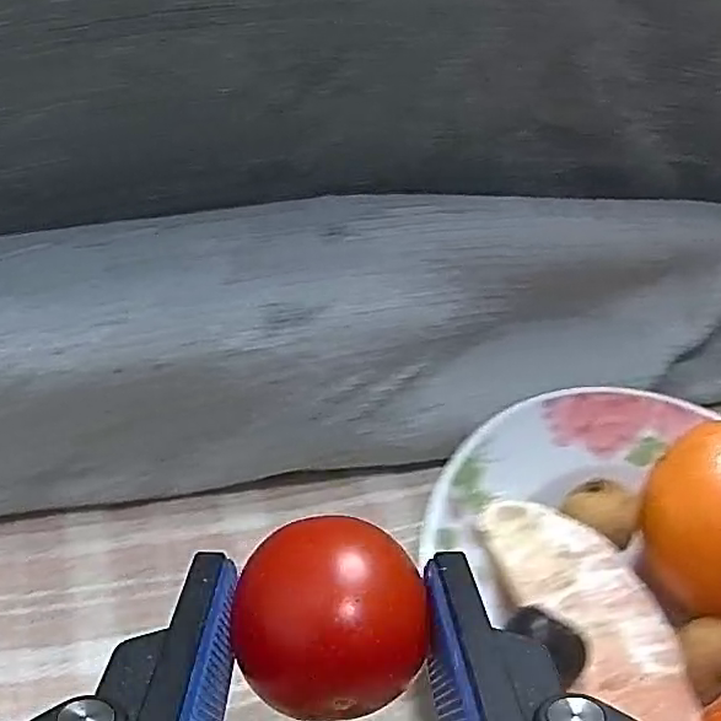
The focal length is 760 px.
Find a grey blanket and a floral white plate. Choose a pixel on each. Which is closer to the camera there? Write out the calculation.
Grey blanket: pixel (253, 343), depth ≈ 21.0 cm
Floral white plate: pixel (553, 442), depth ≈ 24.5 cm
Depths: 21.0 < 24.5
Answer: grey blanket
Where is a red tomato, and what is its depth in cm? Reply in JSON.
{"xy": [328, 614], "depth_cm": 10.5}
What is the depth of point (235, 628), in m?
0.112
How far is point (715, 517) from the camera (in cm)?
19.8
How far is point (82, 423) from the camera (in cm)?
20.0
